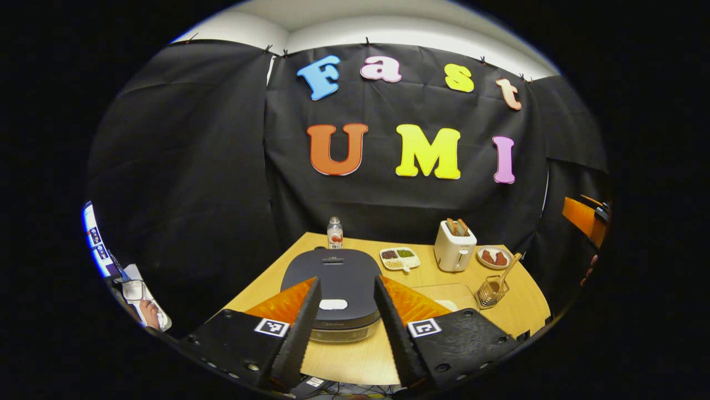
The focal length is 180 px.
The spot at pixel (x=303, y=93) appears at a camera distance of 79.3cm.
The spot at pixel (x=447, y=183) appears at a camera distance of 78.1cm.
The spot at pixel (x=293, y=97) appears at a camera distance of 80.3cm.
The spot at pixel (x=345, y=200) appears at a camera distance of 88.7cm.
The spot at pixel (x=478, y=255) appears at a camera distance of 57.8cm.
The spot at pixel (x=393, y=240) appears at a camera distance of 87.7cm.
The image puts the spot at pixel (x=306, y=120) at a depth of 84.0cm.
